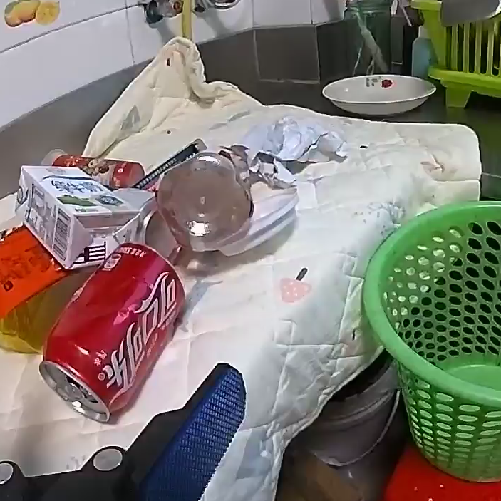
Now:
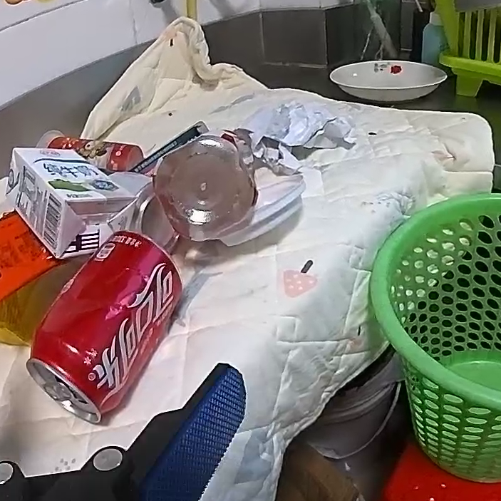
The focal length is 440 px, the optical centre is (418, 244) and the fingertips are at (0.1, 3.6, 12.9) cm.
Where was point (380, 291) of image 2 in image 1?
[373, 297]
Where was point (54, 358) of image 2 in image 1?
[66, 359]
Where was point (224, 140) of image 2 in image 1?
[222, 156]
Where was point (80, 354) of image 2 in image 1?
[91, 356]
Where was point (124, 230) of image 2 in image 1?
[129, 242]
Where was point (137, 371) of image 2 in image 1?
[144, 372]
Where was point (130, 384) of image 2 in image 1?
[137, 384]
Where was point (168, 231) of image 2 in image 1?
[171, 243]
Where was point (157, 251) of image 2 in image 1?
[161, 262]
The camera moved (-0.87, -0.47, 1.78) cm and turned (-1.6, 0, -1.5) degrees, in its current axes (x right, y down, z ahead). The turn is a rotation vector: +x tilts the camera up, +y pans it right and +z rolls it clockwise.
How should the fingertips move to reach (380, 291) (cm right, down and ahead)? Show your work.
In image 1: (373, 297)
Lens distortion: small
Corrected for the turn = (373, 297) rotated by (1.6, 0, 1.5) degrees = (372, 283)
Parallax in x = 372 - 380 = -8 px, too small to triangulate
Estimated depth ~ 35.5 cm
Right of the camera = (x - centre x) * depth / focal length = (380 - 418) * 35.5 / 440 = -3.1 cm
Down from the camera = (y - centre y) * depth / focal length = (291 - 244) * 35.5 / 440 = 3.8 cm
Offset = (right, down, depth) - fingertips = (-3.1, 3.8, 35.5) - (0.1, 3.6, 12.9) = (-3.2, 0.2, 22.6) cm
Between the fingers? no
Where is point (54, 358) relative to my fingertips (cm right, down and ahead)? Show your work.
In image 1: (66, 359)
Lens distortion: too large to triangulate
Estimated depth ~ 16.2 cm
Right of the camera ~ -18.7 cm
Down from the camera ~ 5.8 cm
Offset = (right, down, depth) - fingertips = (-18.7, 5.8, 16.2) - (0.1, 3.6, 12.9) = (-18.8, 2.2, 3.3) cm
Between the fingers? no
